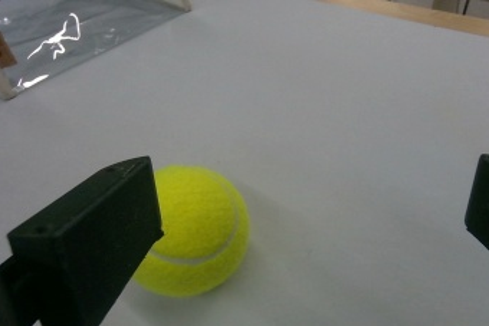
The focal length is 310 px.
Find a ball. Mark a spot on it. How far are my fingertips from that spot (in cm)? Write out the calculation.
Where the fingertips would meet: pixel (314, 190), depth ≈ 11.2 cm
Ball: pixel (197, 230), depth ≈ 13.8 cm
Forward = object depth - fingertip depth = 13.8 - 11.2 = 2.6 cm
Right of the fingertips ≈ -5.0 cm
Down from the fingertips ≈ 1.9 cm
Straight-line distance = √(forward² + right² + down²) = √(2.6² + (-5.0)² + 1.9²) = 5.9 cm
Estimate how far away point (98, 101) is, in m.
0.305
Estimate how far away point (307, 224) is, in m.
0.202
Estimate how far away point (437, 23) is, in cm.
41.3
